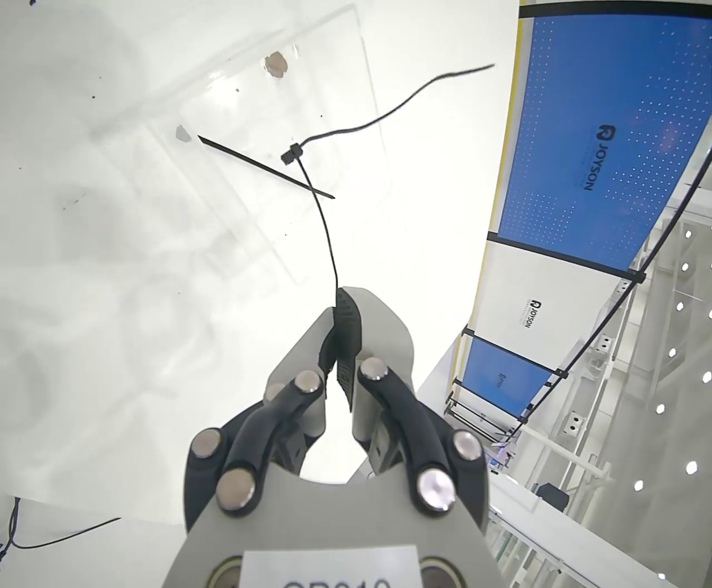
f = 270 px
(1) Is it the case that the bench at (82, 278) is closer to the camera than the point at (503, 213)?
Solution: Yes
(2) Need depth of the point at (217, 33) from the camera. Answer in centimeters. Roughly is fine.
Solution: 12cm
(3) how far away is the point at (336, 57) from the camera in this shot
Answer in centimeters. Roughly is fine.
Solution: 17cm
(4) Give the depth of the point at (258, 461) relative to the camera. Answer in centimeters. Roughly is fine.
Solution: 6cm
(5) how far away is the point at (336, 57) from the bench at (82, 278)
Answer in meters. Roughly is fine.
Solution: 0.19m
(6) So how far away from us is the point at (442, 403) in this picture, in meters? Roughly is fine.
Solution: 4.13m
